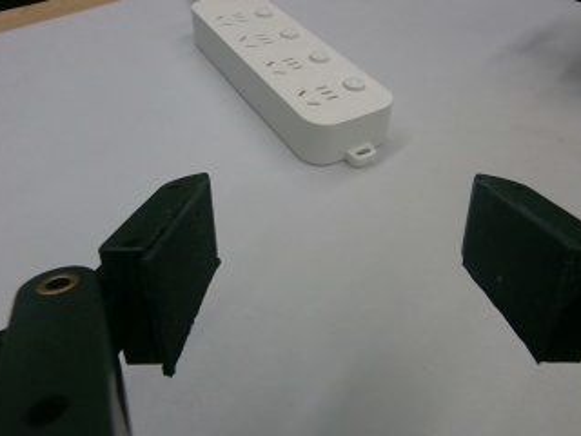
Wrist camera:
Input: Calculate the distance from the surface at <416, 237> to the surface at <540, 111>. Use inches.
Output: approximately 7.2 inches
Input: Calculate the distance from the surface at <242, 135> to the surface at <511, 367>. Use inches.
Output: approximately 8.2 inches
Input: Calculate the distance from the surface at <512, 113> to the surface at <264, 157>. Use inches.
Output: approximately 7.9 inches
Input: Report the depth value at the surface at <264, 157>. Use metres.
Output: approximately 0.259 metres
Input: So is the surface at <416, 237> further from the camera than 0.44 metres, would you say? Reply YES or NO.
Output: NO
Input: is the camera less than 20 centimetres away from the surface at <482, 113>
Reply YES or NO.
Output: NO
